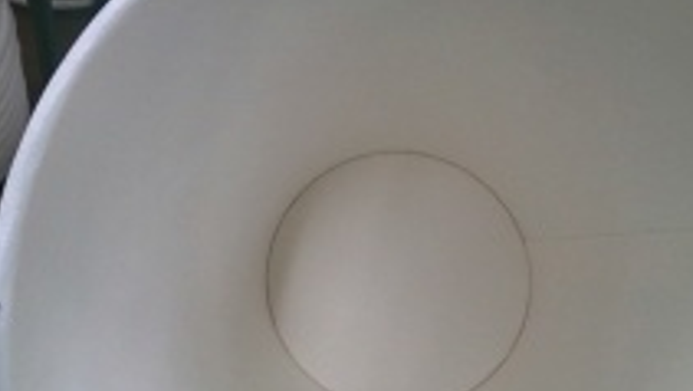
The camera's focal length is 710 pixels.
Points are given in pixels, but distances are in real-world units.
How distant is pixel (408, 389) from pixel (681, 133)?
The vector from pixel (681, 133) to pixel (408, 389) has a length of 7 cm.
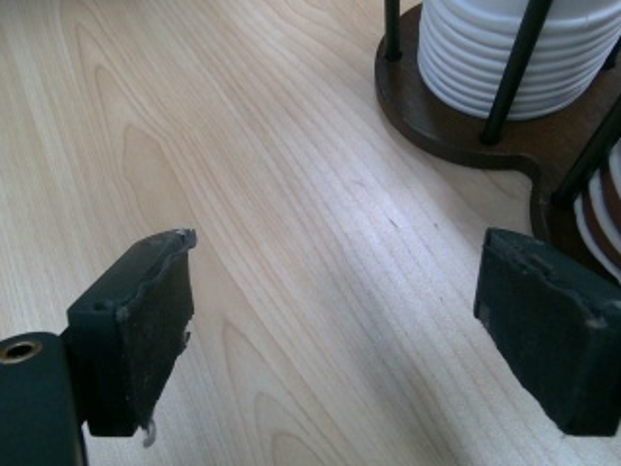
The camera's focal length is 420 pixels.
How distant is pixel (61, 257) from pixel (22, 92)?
The vector from pixel (22, 92) to pixel (61, 257) has a length of 13 cm.
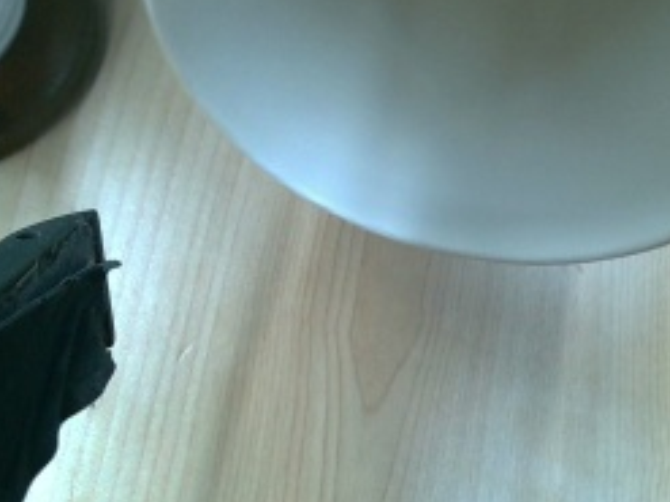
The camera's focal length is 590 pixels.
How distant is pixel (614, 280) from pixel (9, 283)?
The vector from pixel (9, 283) to pixel (614, 280) has a length of 19 cm.
